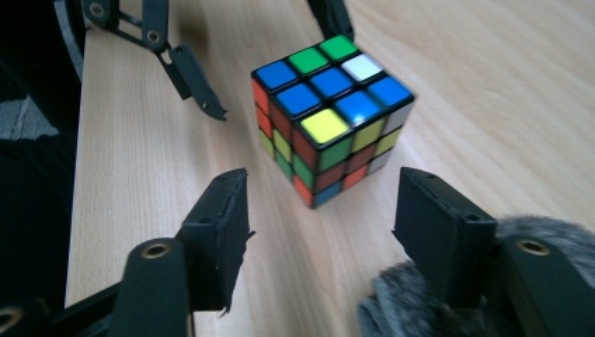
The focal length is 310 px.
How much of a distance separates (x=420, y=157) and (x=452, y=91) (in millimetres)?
66

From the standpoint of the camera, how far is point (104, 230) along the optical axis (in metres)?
0.16

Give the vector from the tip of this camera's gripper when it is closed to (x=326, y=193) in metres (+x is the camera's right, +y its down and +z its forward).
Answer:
(0.006, 0.006, 0.048)

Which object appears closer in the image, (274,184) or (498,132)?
(274,184)

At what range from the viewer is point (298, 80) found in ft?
0.46

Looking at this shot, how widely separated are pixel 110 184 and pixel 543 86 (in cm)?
29.8

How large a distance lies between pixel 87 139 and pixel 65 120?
0.28 metres

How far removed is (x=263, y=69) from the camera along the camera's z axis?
0.14 meters

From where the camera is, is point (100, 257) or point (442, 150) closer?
point (100, 257)

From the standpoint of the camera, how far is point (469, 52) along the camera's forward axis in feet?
0.78

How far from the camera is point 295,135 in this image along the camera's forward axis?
0.440 ft

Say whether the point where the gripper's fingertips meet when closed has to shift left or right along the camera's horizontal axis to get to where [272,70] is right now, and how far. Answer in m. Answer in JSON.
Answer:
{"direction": "left", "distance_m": 0.020}

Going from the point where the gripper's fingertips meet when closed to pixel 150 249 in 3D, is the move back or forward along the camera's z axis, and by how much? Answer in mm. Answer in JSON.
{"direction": "back", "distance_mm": 49}

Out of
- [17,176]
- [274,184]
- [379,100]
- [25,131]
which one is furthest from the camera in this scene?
[25,131]

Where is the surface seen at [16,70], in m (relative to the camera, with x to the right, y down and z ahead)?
(-0.314, -0.109, 0.340)

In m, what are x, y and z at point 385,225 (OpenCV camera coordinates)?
(0.047, 0.031, 0.164)

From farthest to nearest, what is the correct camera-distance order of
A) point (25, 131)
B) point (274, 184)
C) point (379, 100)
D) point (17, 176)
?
point (25, 131)
point (17, 176)
point (274, 184)
point (379, 100)

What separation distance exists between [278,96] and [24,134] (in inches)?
44.74

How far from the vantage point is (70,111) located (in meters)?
0.40

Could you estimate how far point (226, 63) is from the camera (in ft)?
0.75

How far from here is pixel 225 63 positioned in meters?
0.23

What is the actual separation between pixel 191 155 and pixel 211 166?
0.02 m

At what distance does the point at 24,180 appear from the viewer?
0.22 m

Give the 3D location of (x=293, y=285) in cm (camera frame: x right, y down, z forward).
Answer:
(-0.1, 5.7, 14.7)

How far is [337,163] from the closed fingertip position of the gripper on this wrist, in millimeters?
31

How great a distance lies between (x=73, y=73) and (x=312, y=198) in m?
0.38

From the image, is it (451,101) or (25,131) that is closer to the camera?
(451,101)
